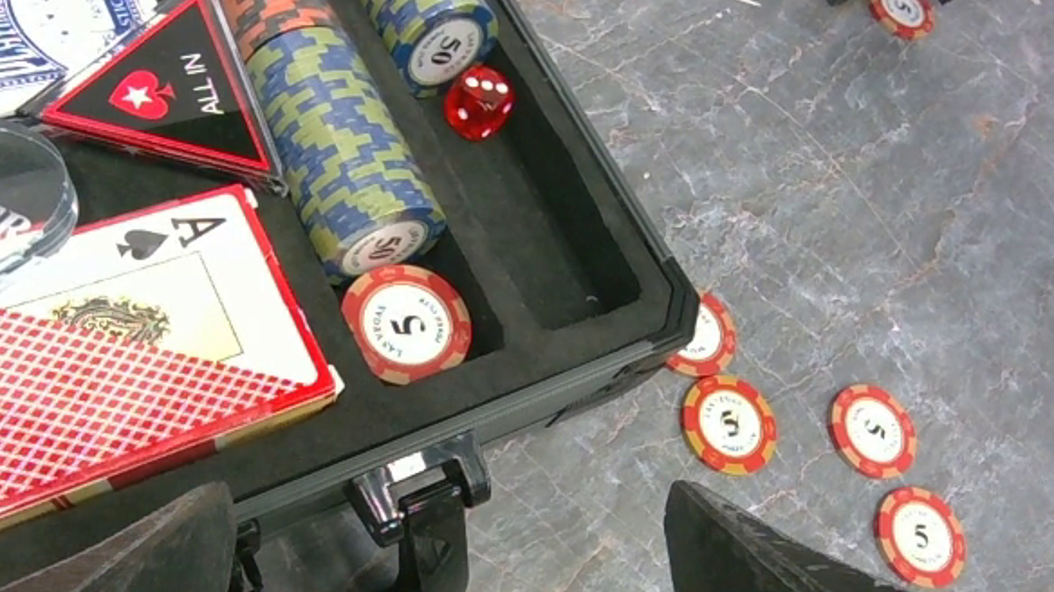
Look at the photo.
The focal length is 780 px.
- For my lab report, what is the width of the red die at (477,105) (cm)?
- Approx. 2.4 cm.
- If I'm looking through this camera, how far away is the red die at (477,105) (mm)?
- Approx. 265 mm.
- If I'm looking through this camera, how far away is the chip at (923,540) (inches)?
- Approx. 11.9 in.
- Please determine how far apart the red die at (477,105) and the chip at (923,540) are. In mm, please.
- Approx. 236 mm.
